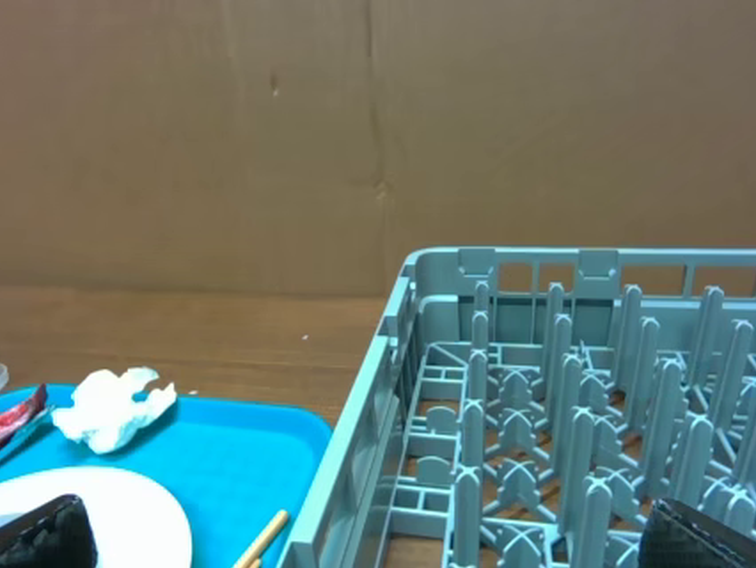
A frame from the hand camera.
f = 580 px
(1) hmm, the plate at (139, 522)... left of my hand or right? Use a full sentence.
Solution: For alignment with the plate, the direction of travel is left.
(2) Tell me how much farther the gripper must advance to line up with the plate. In inches, please. Use a full sentence.
Solution: In the pointing direction, the distance still to close between the jaws and the plate is 6.9 inches.
(3) side-to-side offset of the white tissue from fingertips
In inches, please. Use a full sentence.
Solution: Centering the tool tip on the white tissue calls for a sideways translation of 7.2 inches to the left.
(4) How far ahead of the fingertips, along the gripper's axis, is the white tissue? In inches, please. Use a full sentence.
Solution: Along the tool axis, the white tissue sits beyond the tool tip by 10.5 inches.
